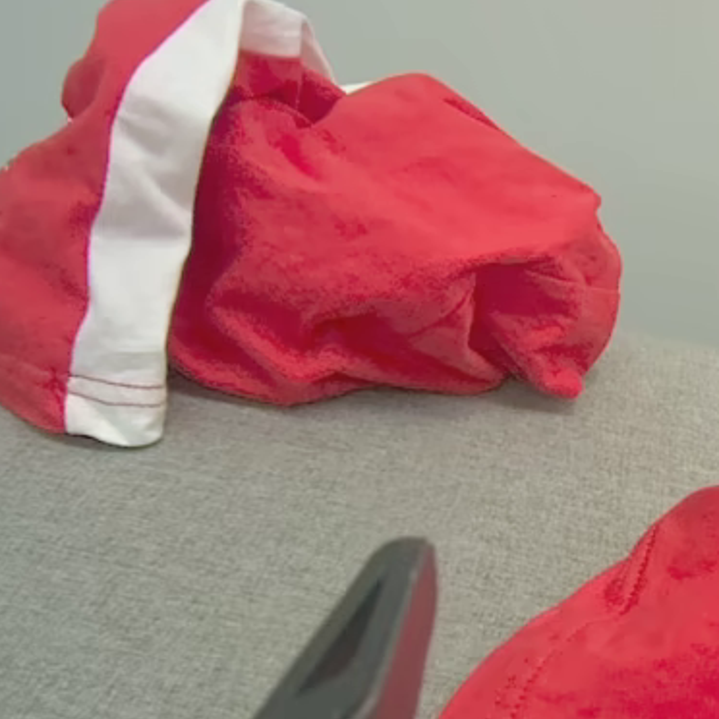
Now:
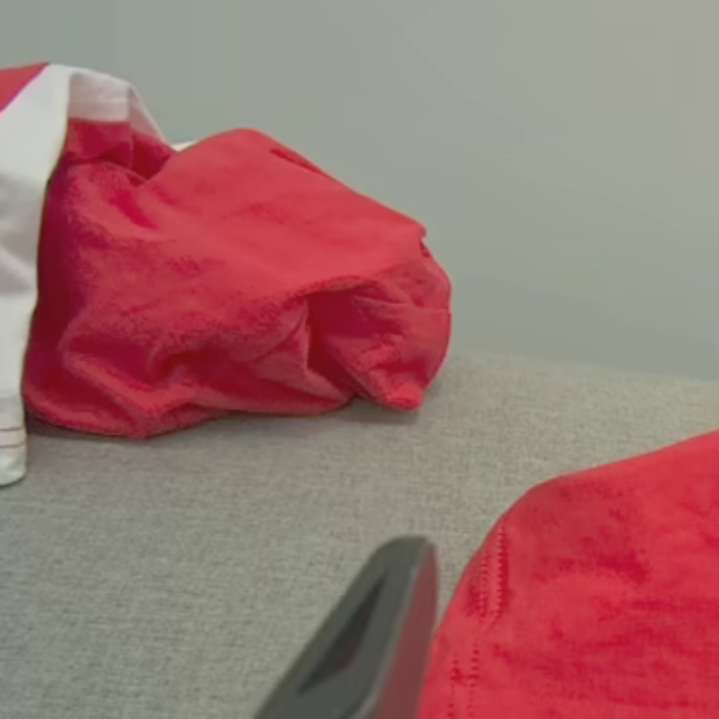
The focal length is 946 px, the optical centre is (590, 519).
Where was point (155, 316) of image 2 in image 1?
[312, 276]
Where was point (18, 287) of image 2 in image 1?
[171, 232]
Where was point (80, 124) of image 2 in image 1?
[250, 57]
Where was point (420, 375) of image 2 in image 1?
[581, 361]
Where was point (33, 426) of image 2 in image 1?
[176, 383]
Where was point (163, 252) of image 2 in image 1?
[326, 206]
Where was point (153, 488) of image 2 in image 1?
[294, 465]
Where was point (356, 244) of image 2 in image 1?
[530, 212]
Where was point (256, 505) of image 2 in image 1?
[401, 495]
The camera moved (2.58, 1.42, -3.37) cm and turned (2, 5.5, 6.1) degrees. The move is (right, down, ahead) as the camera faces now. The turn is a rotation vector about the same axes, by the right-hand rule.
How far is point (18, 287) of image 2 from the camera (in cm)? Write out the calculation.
In image 1: (171, 232)
Lens distortion: too large to triangulate
Depth ~ 28.7 cm
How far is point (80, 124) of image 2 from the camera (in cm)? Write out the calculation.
In image 1: (250, 57)
Lens distortion: too large to triangulate
Depth ~ 31.4 cm
